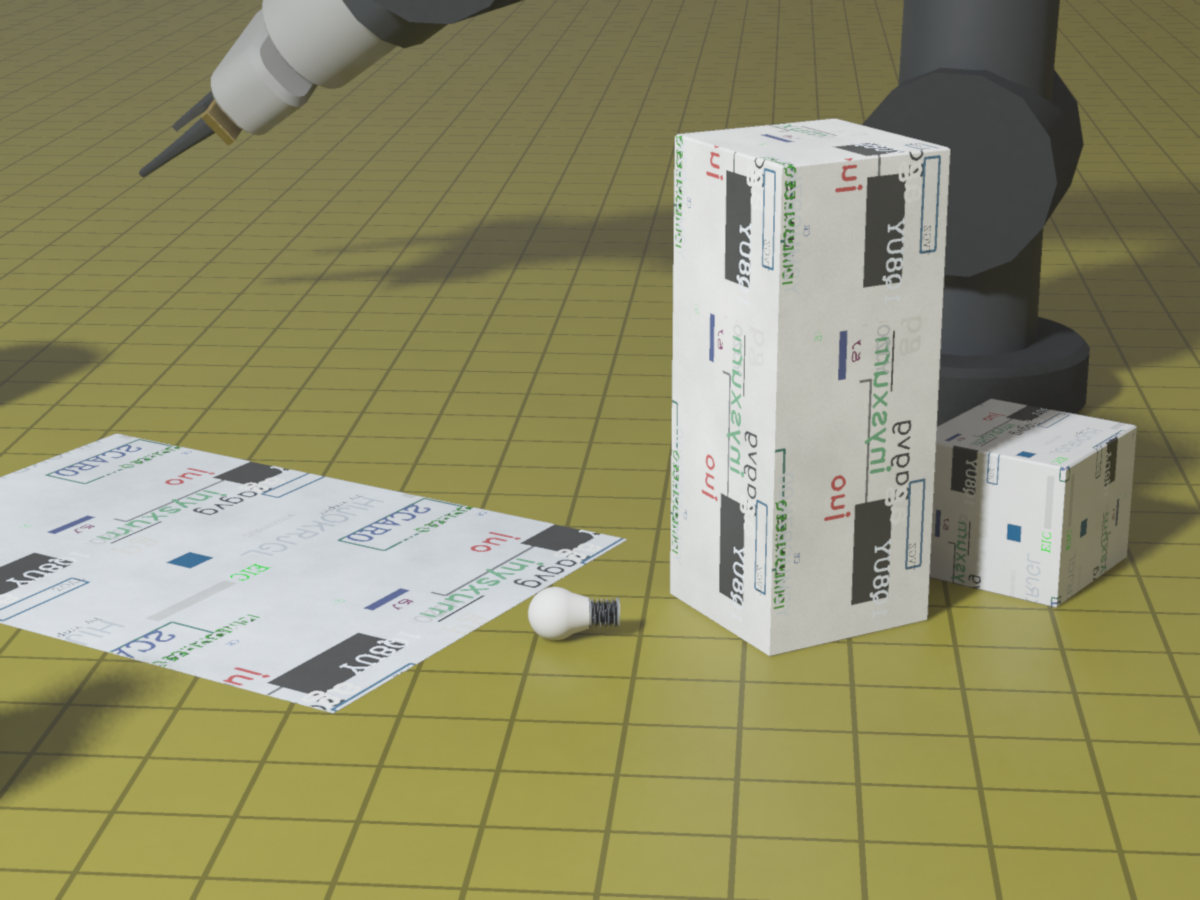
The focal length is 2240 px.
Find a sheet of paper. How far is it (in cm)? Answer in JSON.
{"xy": [260, 567], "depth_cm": 94.7}
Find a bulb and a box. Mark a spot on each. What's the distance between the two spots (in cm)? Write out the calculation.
Bulb: pixel (569, 613), depth ≈ 86.3 cm
Box: pixel (1030, 500), depth ≈ 89.8 cm
Difference in the image plane ≈ 18.9 cm
Depth difference = 89.8 - 86.3 = 3.5 cm
Total distance = √(difference in the image plane² + depth difference²) = √(18.9² + 3.5²) = 19.2 cm
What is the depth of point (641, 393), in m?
1.193
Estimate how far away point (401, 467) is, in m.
1.075
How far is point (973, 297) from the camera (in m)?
1.125
